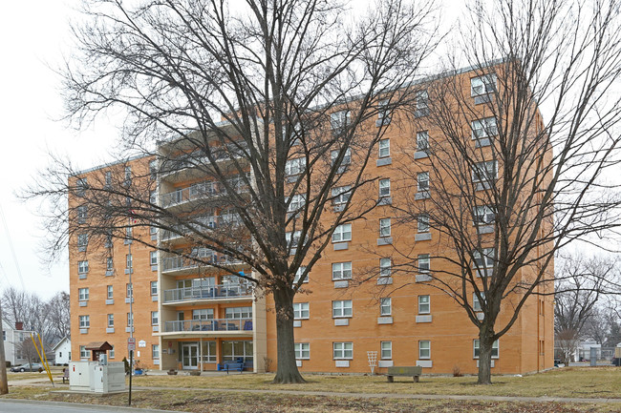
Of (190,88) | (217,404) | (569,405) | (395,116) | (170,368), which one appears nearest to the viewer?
(569,405)

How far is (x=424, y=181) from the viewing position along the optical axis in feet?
102

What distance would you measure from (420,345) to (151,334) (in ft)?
88.1

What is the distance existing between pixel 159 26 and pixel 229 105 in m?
4.24

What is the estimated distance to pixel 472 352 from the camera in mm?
38750

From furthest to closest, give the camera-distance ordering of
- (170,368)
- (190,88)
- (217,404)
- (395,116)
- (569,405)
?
(170,368) → (395,116) → (190,88) → (217,404) → (569,405)

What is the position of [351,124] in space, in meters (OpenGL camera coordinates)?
(1.63, 3.30, -25.27)

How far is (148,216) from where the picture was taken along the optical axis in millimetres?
25172

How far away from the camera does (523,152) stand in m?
23.9

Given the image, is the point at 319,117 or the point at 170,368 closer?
the point at 319,117

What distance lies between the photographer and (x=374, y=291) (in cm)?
4275

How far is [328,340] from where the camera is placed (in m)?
44.9

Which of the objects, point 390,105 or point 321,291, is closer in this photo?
point 390,105

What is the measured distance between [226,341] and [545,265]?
32150 millimetres

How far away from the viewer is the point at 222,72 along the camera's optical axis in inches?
1005

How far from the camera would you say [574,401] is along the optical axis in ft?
55.2

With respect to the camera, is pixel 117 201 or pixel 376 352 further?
pixel 376 352

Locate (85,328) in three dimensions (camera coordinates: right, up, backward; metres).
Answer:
(-22.73, -12.35, -63.47)

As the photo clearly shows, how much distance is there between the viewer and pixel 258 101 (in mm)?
26953

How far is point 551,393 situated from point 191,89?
54.6ft

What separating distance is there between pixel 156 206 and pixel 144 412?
874cm

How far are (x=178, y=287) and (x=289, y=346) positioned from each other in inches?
1170

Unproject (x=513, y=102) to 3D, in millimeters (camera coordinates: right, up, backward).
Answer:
(7624, 3911, -23594)
